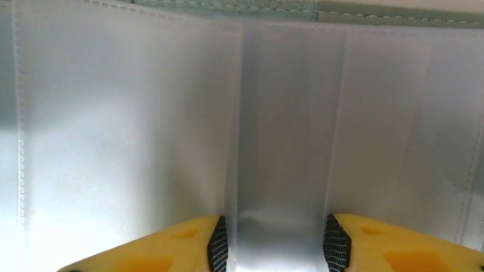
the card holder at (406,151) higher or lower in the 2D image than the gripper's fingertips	Higher
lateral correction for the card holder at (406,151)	Right
